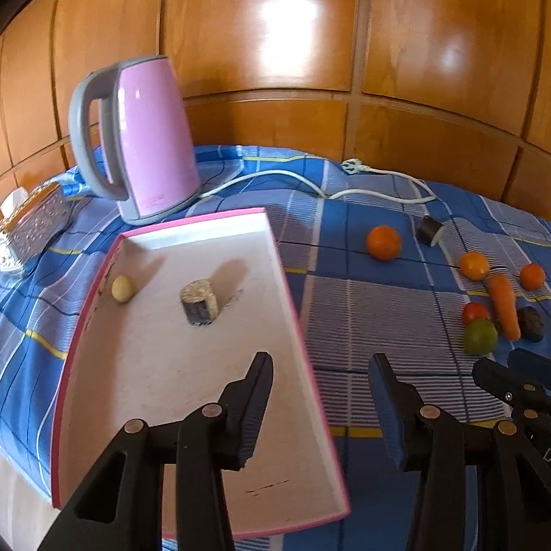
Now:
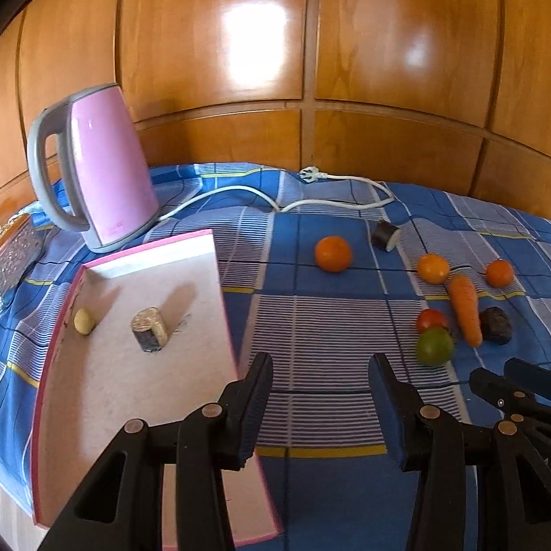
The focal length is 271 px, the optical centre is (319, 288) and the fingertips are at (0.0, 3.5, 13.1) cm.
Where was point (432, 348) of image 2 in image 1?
[478, 338]
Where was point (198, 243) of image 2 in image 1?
[250, 220]
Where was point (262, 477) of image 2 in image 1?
[333, 453]
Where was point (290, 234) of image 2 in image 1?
[339, 221]
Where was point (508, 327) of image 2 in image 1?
[541, 326]
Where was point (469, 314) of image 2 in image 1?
[508, 310]
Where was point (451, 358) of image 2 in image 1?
[492, 350]
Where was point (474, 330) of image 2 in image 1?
[513, 326]
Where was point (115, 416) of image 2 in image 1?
[155, 391]
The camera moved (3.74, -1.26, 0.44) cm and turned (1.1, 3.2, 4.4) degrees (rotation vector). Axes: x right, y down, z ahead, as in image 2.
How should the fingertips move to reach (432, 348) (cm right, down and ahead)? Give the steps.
Same point in image 1: (478, 338)
Lens distortion: too large to triangulate
Depth by eye ≈ 20.1 cm
Right of the camera ≈ 9.1 cm
Down from the camera ≈ 4.8 cm
Offset = (right, down, depth) − fingertips = (9.1, 4.8, 20.1) − (0.0, 3.5, 13.1) = (9.1, 1.3, 7.0) cm
Between the fingers? no
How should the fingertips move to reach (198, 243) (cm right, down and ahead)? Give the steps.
Same point in image 1: (250, 220)
Lens distortion: too large to triangulate
Depth by eye ≈ 28.6 cm
Right of the camera ≈ -13.9 cm
Down from the camera ≈ -5.1 cm
Offset = (right, down, depth) − fingertips = (-13.9, -5.1, 28.6) − (0.0, 3.5, 13.1) = (-13.9, -8.6, 15.5) cm
Between the fingers? no
